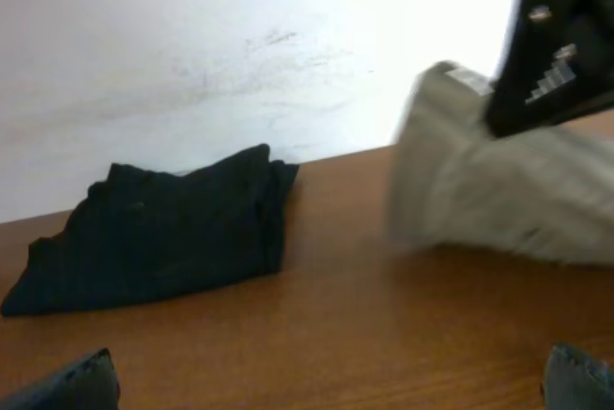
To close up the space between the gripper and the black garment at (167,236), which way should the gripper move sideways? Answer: left
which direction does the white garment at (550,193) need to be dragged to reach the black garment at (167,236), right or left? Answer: left
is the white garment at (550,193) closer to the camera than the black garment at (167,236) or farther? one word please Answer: closer
